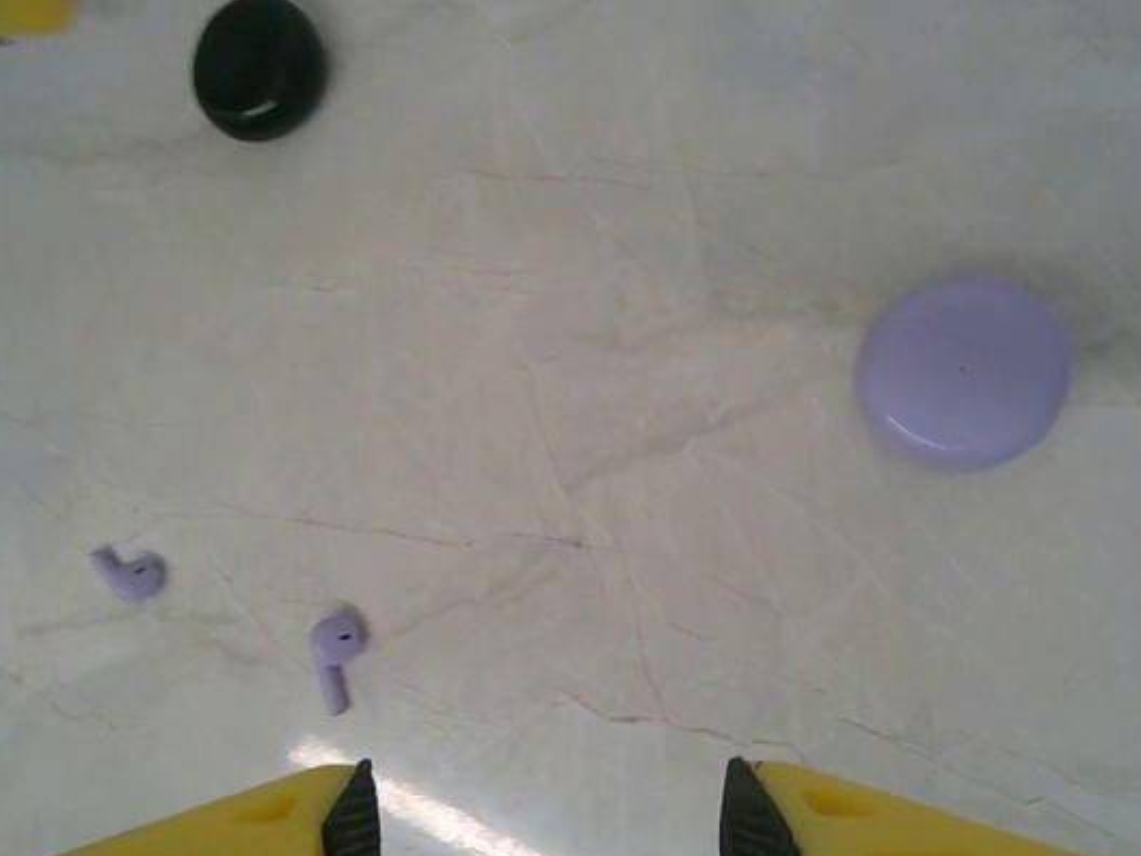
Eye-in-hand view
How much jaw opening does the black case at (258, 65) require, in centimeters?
4.8 centimeters

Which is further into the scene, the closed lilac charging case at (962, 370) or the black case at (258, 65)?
The black case

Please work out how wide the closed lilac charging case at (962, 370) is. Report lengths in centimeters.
4.9 centimeters

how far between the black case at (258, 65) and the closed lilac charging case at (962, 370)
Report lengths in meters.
0.242 meters

